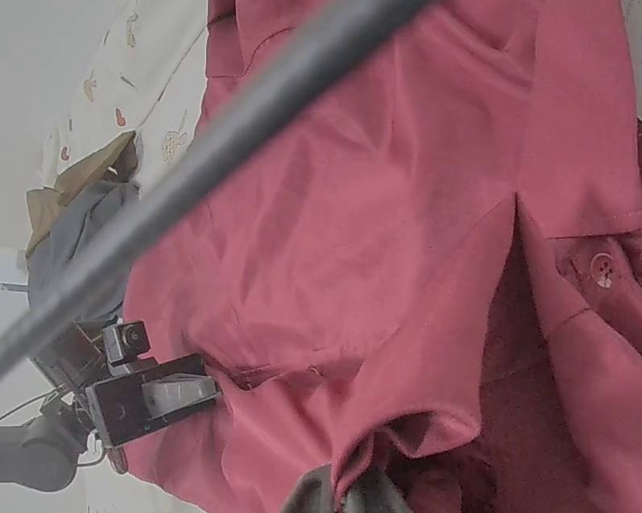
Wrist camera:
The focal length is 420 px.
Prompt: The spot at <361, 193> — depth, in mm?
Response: 206

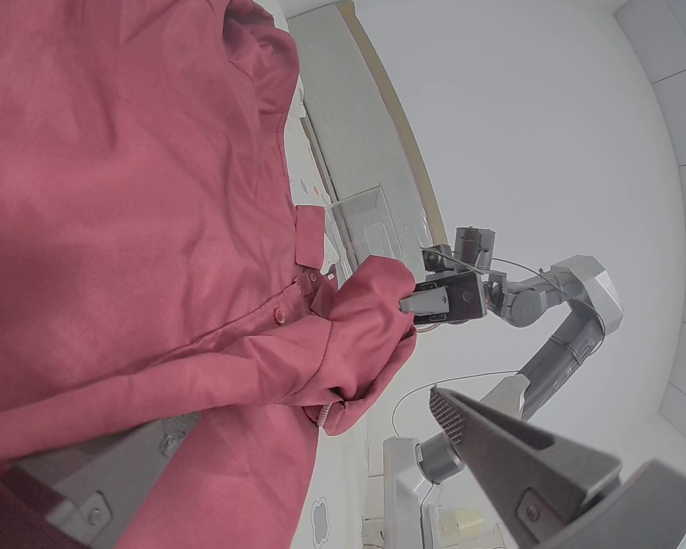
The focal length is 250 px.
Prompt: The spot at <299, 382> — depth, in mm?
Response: 131

